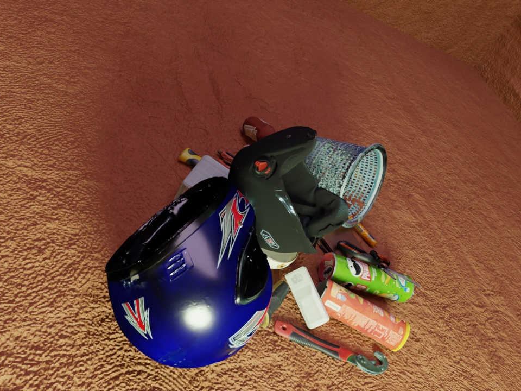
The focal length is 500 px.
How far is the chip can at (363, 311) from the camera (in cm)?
108.8
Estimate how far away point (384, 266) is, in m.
1.169
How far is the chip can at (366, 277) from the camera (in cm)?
118.7
